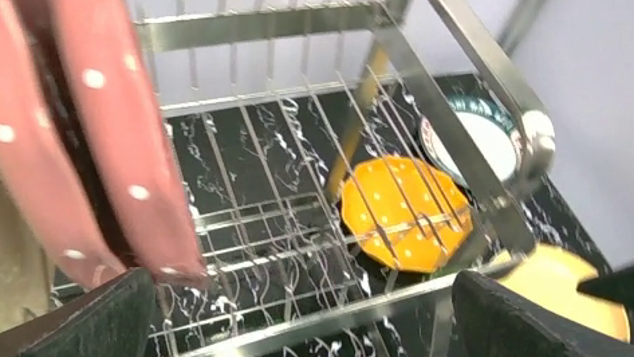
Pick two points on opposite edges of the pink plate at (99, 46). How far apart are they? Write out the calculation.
Actual span: about 2.9 cm
Edges: (79, 112), (152, 89)
Span in the image = sqrt((152 - 79)^2 + (112 - 89)^2) = 77 px
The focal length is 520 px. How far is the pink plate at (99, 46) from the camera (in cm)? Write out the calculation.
Distance = focal length * actual span / span in the image = 520 * 2.9 / 77 = 19.6 cm
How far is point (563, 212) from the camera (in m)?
0.83
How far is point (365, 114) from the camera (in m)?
0.54
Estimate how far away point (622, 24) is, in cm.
72.7
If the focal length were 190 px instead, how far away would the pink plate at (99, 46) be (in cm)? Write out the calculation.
Distance = focal length * actual span / span in the image = 190 * 2.9 / 77 = 7.2 cm
